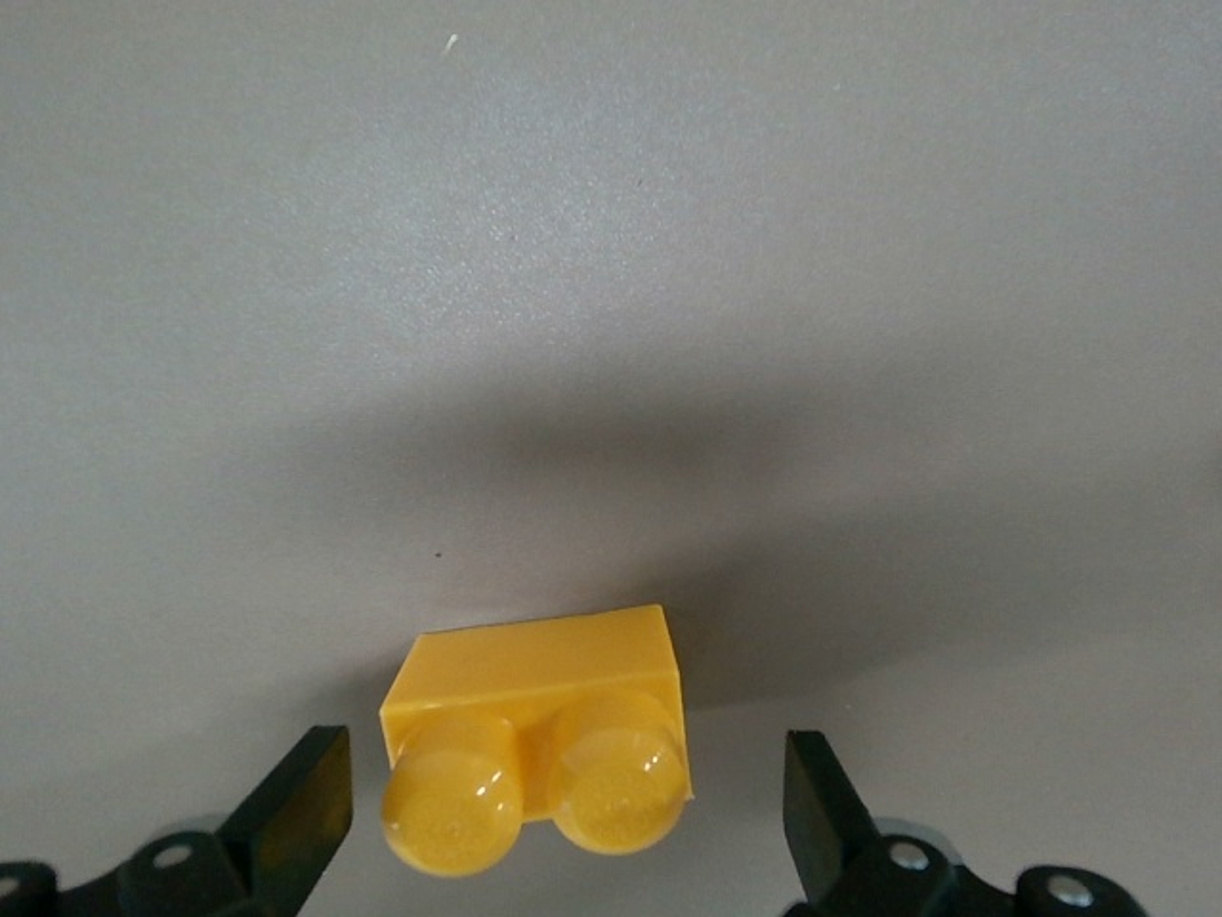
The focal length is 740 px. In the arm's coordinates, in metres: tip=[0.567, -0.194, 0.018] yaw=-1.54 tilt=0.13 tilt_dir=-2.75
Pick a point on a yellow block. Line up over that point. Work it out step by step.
Yellow block: at (537, 742)
Spot straight below the gripper: (570, 746)
Error right in the image: about -0.007 m
Error up in the image: about 0.008 m
Image right, in the arm's axes = (cos(yaw), sin(yaw)) = (cos(-1.54), sin(-1.54)) = (0.031, -1.000)
Image up, in the arm's axes = (-sin(yaw), cos(yaw)) = (1.000, 0.031)
Move = error right * image right + error up * image up = -0.007 * (0.031, -1.000) + 0.008 * (1.000, 0.031) = (0.008, 0.007) m
New position = tip + move = (0.567, -0.194) + (0.008, 0.007) = (0.575, -0.187) m
Distance to move = sqrt(0.008^2 + 0.007^2) = 0.011 m
Already lined up (within 0.02 m)? 0.011 < 0.02, so yes
